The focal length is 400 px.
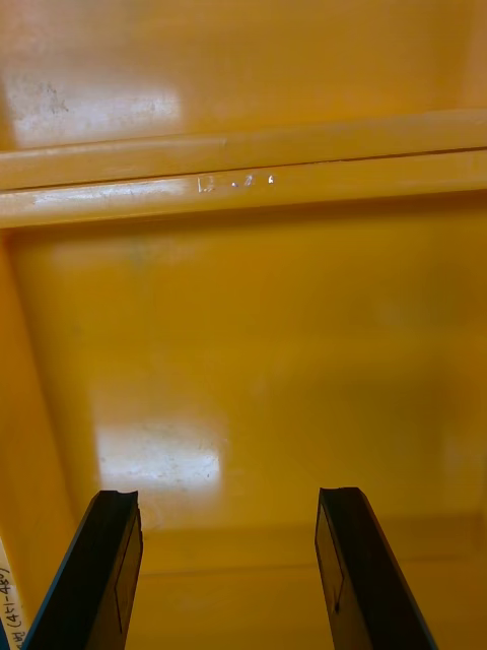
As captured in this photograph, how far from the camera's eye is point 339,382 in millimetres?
260

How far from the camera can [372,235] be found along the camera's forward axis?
0.231 meters

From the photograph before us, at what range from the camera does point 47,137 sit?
0.724ft

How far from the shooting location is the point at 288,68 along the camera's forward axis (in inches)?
8.22

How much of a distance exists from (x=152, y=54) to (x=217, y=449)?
24.3 centimetres

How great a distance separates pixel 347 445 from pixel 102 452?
0.171 m

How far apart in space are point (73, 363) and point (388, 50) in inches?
10.11

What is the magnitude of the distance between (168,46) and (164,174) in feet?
0.308

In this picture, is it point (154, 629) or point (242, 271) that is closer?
point (242, 271)

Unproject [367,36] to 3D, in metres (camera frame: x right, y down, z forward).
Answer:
(0.069, -0.144, 0.204)

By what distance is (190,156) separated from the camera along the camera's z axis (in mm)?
161

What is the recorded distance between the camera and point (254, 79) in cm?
21.0

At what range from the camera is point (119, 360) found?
10.18 inches

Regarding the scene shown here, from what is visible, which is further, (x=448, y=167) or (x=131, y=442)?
(x=131, y=442)

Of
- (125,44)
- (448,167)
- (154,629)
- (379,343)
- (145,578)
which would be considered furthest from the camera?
(145,578)

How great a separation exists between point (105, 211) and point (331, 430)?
0.654 feet

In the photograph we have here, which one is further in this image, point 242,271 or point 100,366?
point 100,366

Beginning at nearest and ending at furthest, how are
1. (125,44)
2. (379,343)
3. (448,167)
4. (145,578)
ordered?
1. (448,167)
2. (125,44)
3. (379,343)
4. (145,578)

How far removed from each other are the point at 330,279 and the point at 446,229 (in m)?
0.072

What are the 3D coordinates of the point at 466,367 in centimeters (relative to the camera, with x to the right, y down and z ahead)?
(15.0, 3.3, 25.5)

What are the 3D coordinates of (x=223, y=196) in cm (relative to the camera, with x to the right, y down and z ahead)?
(-0.4, -4.9, 16.6)

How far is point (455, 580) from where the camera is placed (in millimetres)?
283

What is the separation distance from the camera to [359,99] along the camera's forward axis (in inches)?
8.34
